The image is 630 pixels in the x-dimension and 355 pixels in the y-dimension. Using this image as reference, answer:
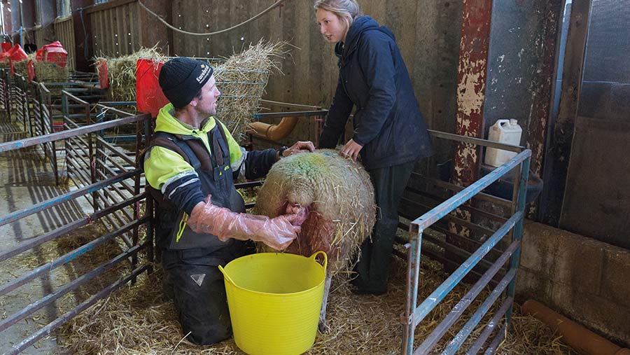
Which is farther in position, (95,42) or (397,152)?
(95,42)

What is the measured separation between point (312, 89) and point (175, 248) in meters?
3.20

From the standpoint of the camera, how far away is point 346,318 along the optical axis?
3.29 metres

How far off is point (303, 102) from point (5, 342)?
3850mm

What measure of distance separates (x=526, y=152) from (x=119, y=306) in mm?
2736

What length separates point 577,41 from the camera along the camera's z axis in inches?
133

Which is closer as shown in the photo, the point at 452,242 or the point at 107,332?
the point at 107,332

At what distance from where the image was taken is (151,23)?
348 inches

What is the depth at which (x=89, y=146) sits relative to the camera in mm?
5035

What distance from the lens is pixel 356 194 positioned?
116 inches

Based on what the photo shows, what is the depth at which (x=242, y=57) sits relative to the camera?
431cm

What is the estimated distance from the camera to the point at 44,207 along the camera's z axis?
2693mm

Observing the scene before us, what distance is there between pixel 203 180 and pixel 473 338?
191 cm

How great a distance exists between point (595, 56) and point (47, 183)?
676 centimetres

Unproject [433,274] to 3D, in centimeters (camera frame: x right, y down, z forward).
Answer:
(92, 75, 389)

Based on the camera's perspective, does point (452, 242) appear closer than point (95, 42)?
Yes

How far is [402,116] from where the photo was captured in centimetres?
334

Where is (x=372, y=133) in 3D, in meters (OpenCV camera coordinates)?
(0.36, -0.28, 3.18)

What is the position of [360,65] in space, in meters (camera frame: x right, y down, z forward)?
(0.30, -0.73, 3.26)

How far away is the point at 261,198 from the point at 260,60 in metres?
1.65

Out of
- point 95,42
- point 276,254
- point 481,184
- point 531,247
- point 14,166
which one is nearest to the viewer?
point 481,184

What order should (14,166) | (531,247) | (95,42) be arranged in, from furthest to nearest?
(95,42), (14,166), (531,247)

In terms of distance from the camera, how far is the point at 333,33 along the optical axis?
329 centimetres
